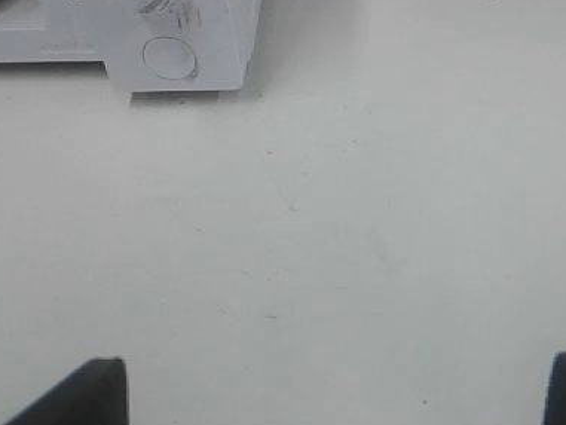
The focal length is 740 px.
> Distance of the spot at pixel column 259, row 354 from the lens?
about 403 mm
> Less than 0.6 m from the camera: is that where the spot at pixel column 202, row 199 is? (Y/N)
Y
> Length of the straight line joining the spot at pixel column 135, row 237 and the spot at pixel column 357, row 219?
about 137 mm
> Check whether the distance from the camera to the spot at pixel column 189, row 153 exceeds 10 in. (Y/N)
Y
